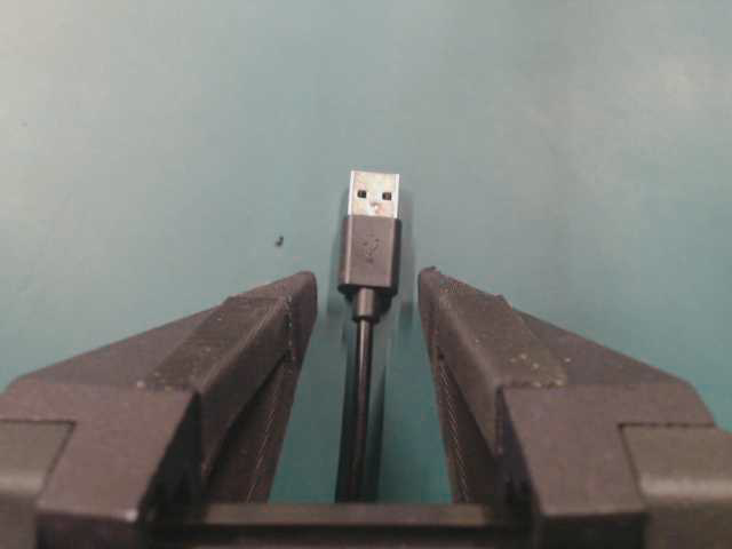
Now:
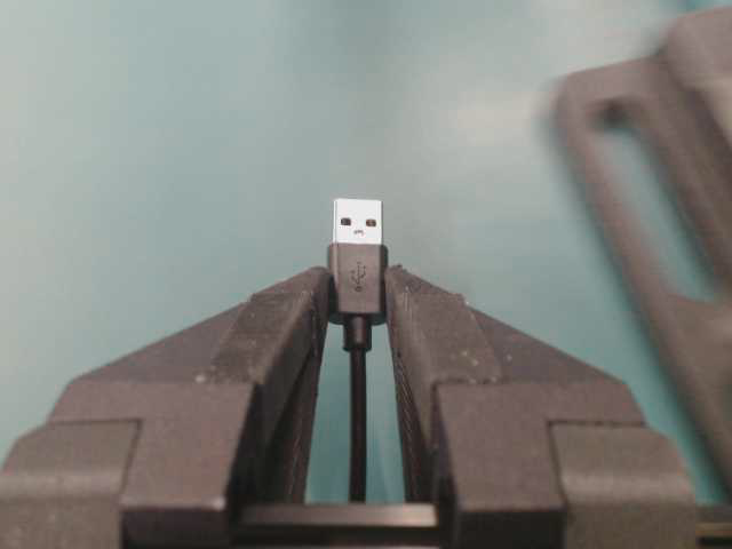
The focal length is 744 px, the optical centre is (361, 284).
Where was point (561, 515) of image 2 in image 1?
on the gripper
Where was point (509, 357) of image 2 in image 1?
on the gripper
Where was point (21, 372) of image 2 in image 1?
[190, 229]
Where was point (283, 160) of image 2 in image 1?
[520, 56]
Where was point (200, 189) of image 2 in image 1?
[419, 70]
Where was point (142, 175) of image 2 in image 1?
[359, 41]
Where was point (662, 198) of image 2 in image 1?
out of view
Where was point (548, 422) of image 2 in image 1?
on the gripper
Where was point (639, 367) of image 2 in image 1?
out of view
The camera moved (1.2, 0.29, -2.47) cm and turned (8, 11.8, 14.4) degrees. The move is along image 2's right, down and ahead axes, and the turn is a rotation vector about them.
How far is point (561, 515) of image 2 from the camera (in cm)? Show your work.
Same point in image 1: it moves with the camera, so can't triangulate
Estimated depth ≈ 6.6 cm
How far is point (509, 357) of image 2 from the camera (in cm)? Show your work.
Same point in image 1: it moves with the camera, so can't triangulate
Estimated depth ≈ 9.4 cm
